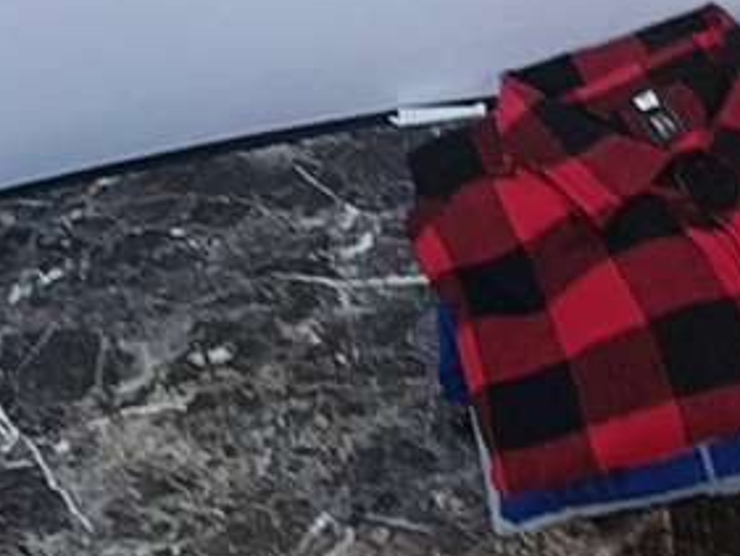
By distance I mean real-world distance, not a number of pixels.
> Work out how far point (425, 530) is from point (48, 19). Roughly is fine. Answer in a sentence.
The distance is about 0.41 m.
> Work out how far point (596, 106) is from point (117, 401). Roughly is fine. Answer in a sentence.
The distance is about 0.32 m.
> Work out how far point (43, 198) is from point (443, 43). Roughly is fine. Answer in a sentence.
The distance is about 0.31 m.
> i need the depth for point (443, 43)
Roughly is fine. Tell me briefly.
Estimated at 0.60 m.
